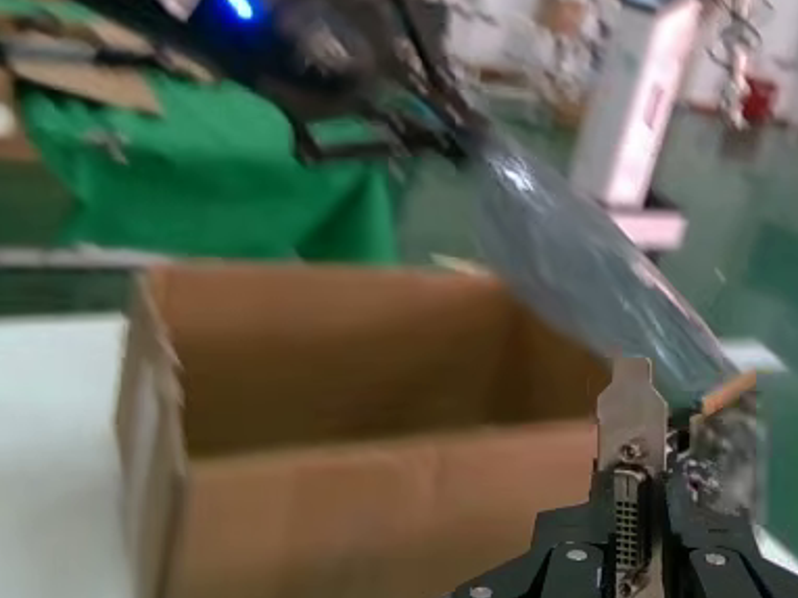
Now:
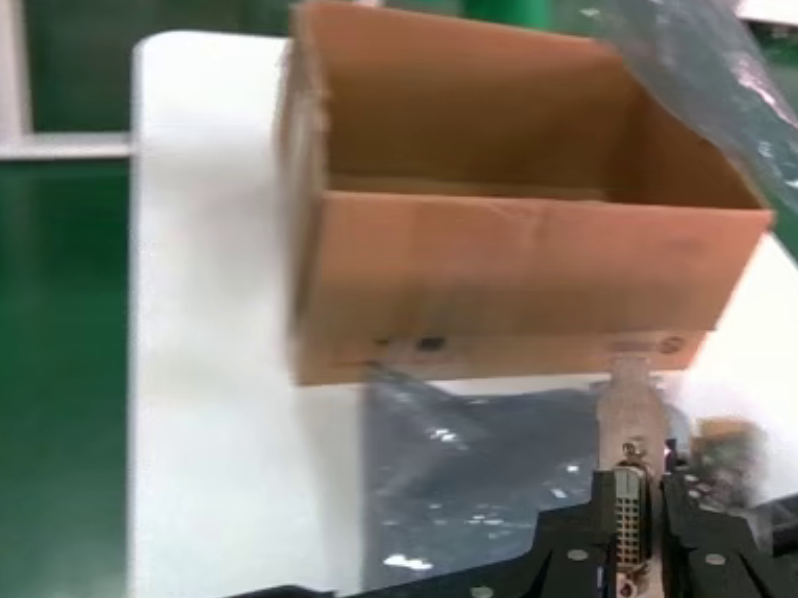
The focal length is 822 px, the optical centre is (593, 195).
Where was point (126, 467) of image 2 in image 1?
out of view
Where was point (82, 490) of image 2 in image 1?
out of view
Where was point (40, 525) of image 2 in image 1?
out of view
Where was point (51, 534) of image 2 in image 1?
out of view
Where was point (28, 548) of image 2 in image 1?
out of view
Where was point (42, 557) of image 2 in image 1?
out of view
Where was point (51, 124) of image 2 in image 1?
out of view
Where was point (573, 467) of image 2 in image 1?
out of view
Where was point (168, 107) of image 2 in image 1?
out of view
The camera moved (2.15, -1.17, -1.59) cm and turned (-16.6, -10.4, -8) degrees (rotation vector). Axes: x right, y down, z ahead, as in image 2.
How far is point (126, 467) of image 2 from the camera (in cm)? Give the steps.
Match in image 1: out of view, so can't triangulate
Depth by eye ~ 118.7 cm
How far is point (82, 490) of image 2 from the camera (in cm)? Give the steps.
Match in image 1: out of view, so can't triangulate
Depth by eye ~ 114.2 cm
